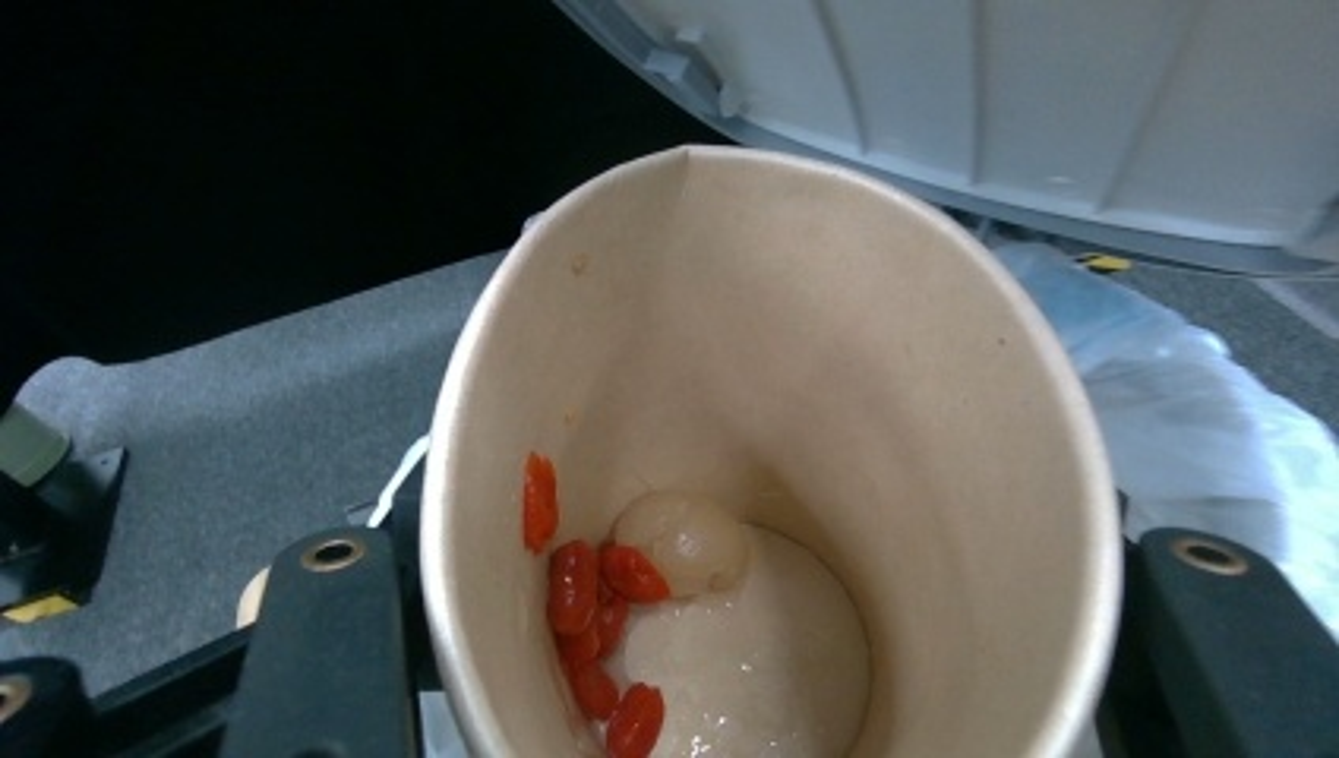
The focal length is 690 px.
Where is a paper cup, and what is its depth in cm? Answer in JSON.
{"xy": [750, 339], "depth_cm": 13.3}
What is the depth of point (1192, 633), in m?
0.058
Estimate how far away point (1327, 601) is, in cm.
13.7
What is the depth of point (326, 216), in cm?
101.4
